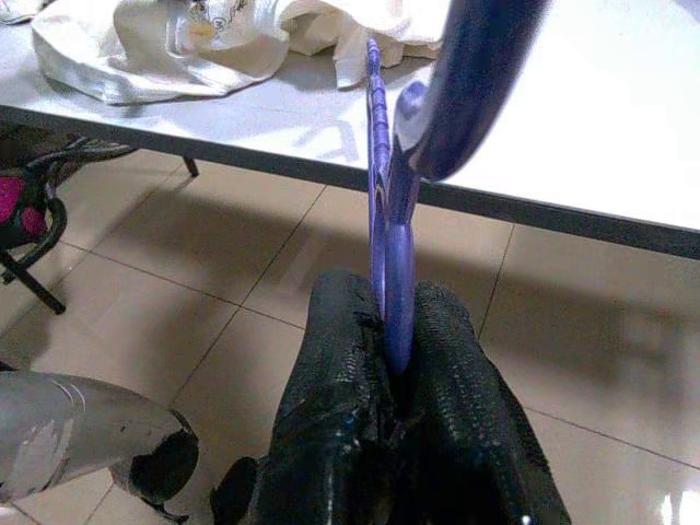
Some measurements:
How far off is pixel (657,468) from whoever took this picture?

29.9 in.

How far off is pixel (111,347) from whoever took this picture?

41.8 in.

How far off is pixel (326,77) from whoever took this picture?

12.1 in.

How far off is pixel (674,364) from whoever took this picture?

33.8 in.

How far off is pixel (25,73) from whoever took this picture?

15.4 in.

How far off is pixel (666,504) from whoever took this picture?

28.7 in.

